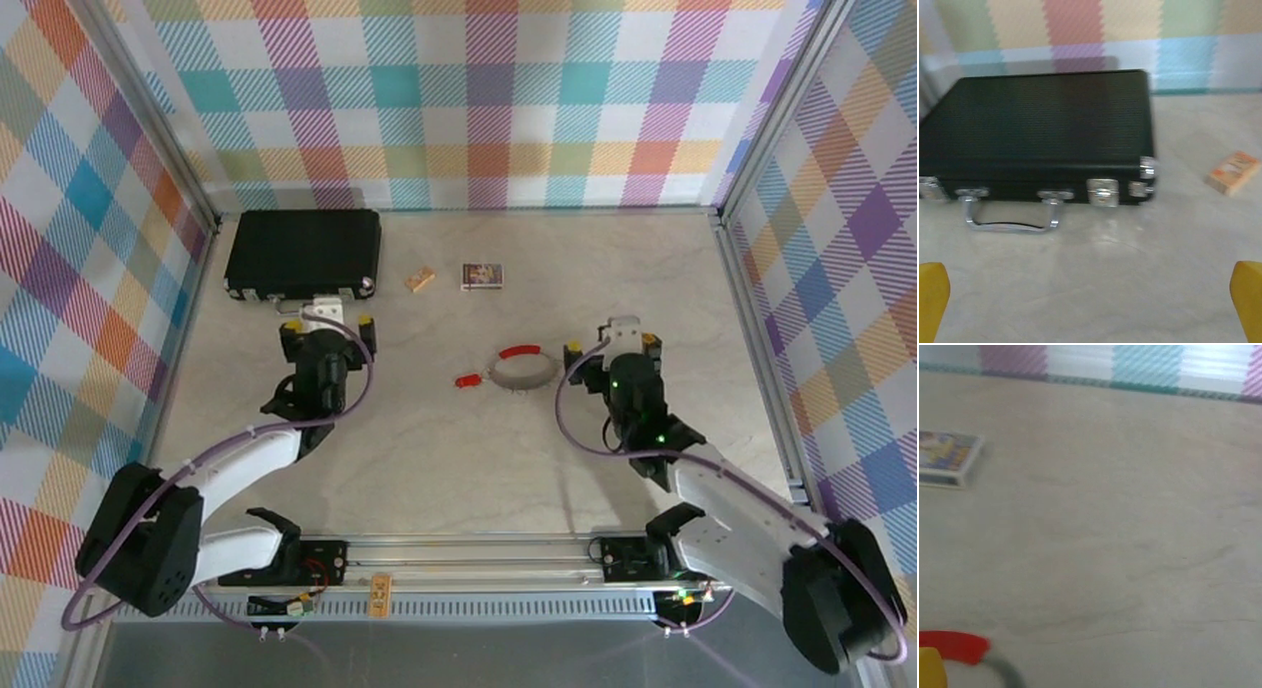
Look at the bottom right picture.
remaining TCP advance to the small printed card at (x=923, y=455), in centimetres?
27.2
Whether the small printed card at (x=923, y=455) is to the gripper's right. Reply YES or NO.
NO
